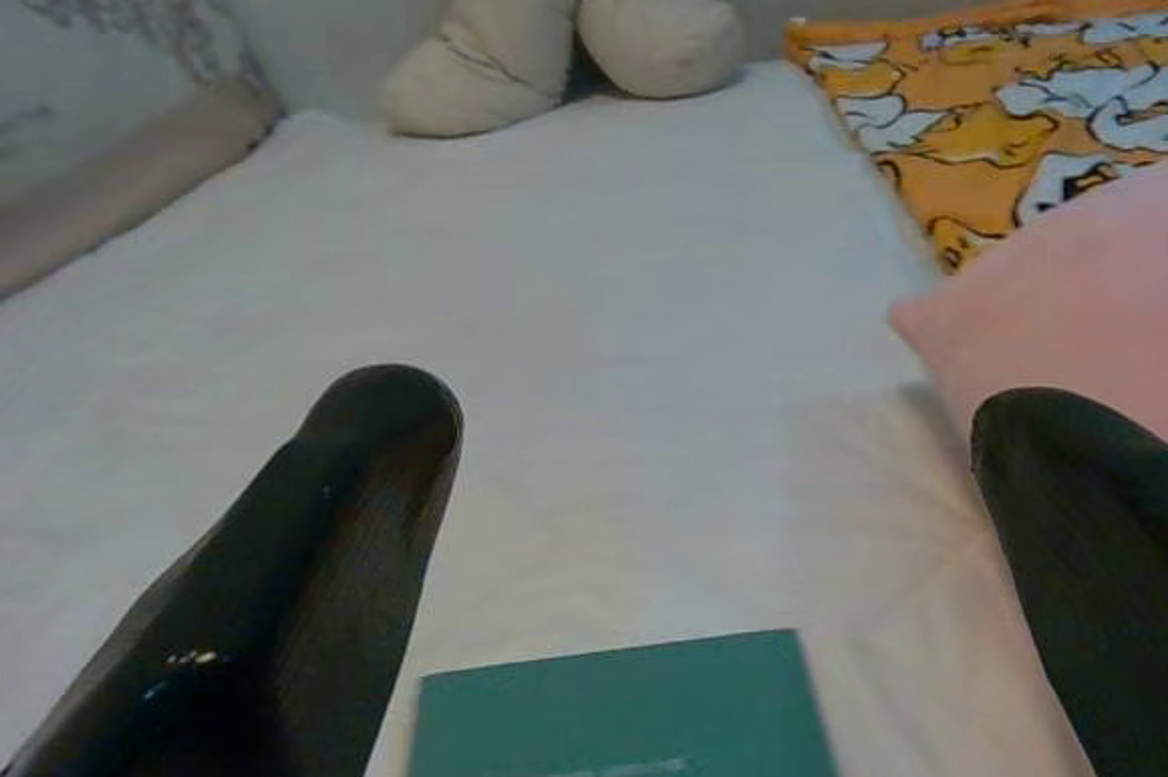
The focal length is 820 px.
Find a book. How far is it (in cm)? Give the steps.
Pixel: (625, 735)
Edges: (415, 726), (822, 726)
Size in pixels = 822 − 415 = 407 px
Real size ≈ 15.1 cm
Depth = focal length × real size ÷ size in pixels = 820 × 15.1 ÷ 407 = 30.4 cm
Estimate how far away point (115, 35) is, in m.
0.979
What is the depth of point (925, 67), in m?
0.938
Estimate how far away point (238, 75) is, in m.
1.183
